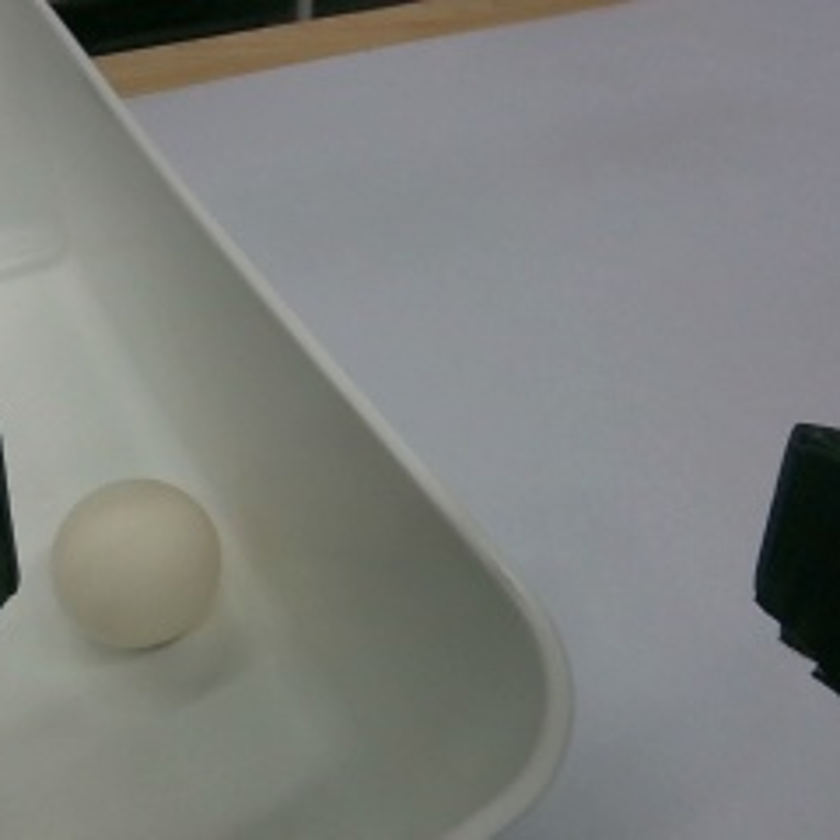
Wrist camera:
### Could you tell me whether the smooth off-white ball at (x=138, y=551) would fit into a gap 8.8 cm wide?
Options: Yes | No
Yes

